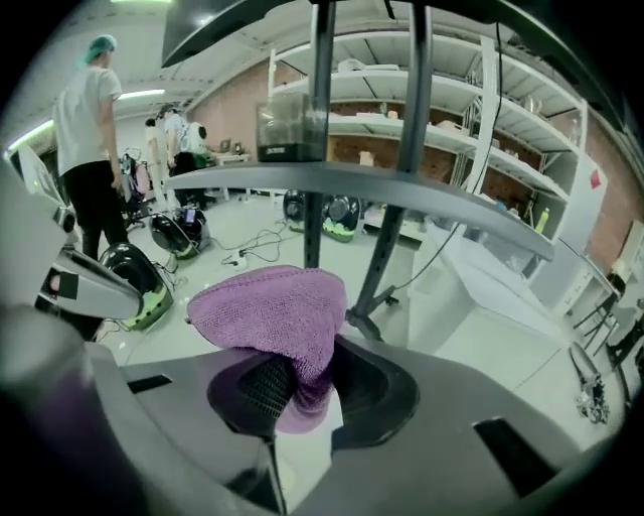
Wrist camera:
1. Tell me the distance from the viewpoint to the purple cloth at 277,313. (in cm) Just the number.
7.7
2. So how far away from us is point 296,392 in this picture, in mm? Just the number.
89
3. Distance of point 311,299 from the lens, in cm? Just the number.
8.8
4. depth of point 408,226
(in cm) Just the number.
127.1
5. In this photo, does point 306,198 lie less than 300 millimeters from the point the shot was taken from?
No
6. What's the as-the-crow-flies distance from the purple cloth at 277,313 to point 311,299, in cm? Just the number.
2.2
